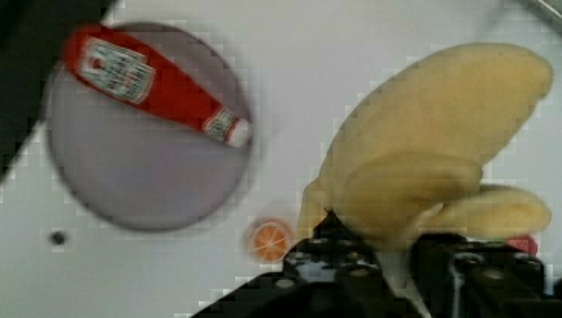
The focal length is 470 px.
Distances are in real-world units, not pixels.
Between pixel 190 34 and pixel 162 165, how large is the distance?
0.16m

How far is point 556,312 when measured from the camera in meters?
0.09

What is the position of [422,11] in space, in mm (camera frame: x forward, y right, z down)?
(545, 164, -171)

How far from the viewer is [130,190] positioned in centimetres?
54.7

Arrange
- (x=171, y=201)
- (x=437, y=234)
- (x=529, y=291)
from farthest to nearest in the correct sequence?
(x=171, y=201)
(x=437, y=234)
(x=529, y=291)

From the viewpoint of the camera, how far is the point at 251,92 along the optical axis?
548 millimetres

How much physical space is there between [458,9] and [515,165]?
19.3 centimetres

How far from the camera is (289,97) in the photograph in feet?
1.79

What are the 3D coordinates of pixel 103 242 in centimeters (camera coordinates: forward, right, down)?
(54.3, -20.3, 9.5)

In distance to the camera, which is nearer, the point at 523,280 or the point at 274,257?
the point at 523,280

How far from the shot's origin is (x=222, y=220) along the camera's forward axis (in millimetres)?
547

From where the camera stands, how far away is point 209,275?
21.58 inches

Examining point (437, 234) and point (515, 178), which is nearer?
point (437, 234)

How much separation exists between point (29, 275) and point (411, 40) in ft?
1.68

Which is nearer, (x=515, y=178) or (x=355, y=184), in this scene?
(x=355, y=184)

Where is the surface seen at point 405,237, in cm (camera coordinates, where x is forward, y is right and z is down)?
(16.8, 4.4, 2.8)

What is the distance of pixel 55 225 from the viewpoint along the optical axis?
54.1 centimetres

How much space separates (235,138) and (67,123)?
19.4 centimetres

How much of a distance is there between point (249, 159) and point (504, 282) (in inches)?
17.68

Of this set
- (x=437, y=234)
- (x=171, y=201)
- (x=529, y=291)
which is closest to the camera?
(x=529, y=291)

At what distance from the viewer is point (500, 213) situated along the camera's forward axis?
0.542ft

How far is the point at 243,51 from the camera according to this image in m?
0.55

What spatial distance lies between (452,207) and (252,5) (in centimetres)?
43.4
